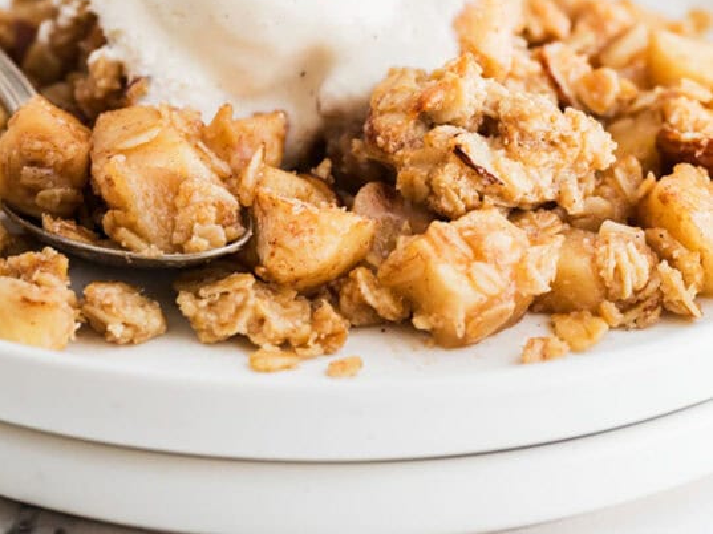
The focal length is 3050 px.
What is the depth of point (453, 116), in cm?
43.3
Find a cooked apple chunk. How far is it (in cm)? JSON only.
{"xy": [470, 275], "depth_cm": 41.3}
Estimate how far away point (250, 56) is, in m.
0.454
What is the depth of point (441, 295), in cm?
41.0
